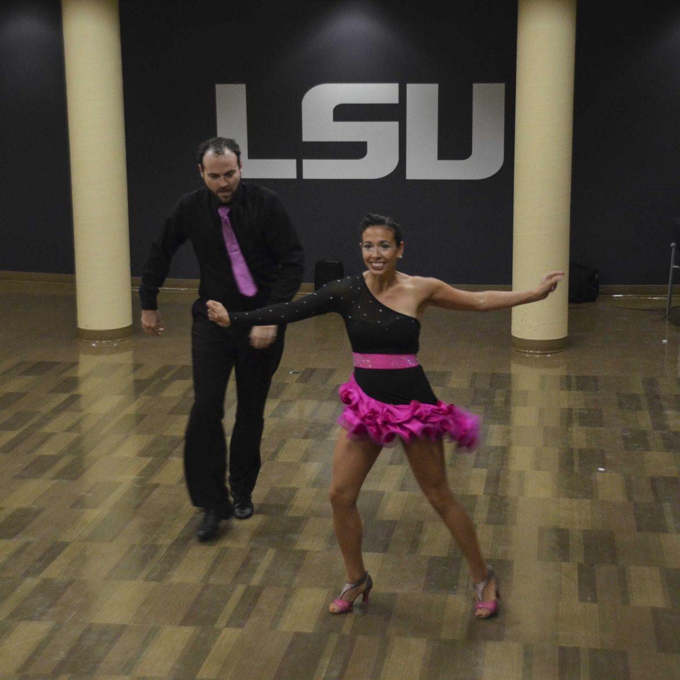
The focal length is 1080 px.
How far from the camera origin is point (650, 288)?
9.95m

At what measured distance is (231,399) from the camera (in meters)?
6.98

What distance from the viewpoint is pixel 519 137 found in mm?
7832

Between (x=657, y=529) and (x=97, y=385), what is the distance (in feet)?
12.8

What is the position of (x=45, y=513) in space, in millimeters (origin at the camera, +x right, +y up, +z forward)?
(-1390, -816, 5109)

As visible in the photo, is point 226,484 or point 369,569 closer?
point 369,569

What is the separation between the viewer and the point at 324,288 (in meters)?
4.07

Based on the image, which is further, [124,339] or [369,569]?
[124,339]

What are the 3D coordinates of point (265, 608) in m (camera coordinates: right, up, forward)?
(-0.29, -1.04, 4.18)

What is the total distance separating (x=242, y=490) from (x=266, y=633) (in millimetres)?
1169

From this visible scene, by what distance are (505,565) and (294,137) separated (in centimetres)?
627

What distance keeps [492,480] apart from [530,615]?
56.4 inches

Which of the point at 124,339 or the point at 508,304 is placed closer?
the point at 508,304

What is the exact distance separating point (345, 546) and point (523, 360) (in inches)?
162

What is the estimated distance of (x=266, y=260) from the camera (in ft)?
15.9

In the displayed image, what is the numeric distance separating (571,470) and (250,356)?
74.0 inches

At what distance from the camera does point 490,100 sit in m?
9.74

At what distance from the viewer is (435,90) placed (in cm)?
975

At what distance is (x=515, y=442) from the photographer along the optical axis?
609 cm

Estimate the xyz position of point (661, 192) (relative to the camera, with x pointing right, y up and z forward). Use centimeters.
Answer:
(291, 133, 980)

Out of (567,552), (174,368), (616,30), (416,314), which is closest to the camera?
(416,314)

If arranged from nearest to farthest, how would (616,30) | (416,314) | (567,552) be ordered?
1. (416,314)
2. (567,552)
3. (616,30)

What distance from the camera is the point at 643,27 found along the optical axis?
31.1 feet
